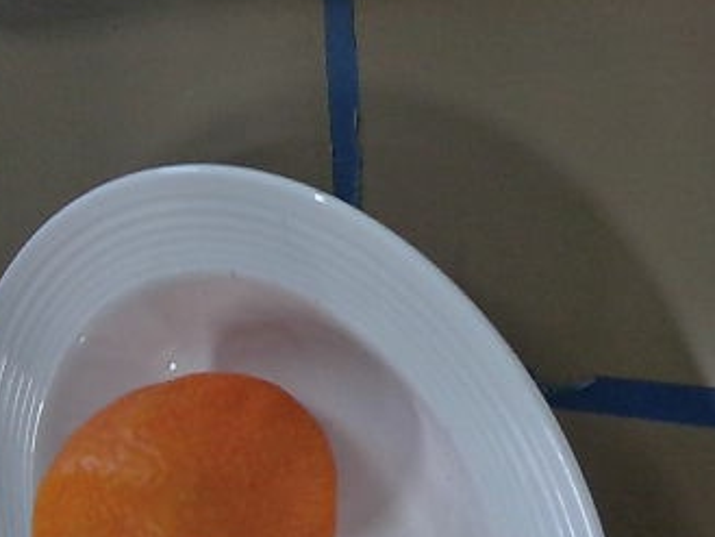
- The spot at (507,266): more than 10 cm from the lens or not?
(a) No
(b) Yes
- b
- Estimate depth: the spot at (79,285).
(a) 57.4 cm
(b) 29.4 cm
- b
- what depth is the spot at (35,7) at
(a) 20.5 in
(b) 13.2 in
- b
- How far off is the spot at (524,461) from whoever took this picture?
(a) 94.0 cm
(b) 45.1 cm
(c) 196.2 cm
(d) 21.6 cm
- d
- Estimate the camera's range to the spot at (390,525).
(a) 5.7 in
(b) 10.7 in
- b
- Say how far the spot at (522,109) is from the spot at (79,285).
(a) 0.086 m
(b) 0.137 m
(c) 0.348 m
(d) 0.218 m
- b
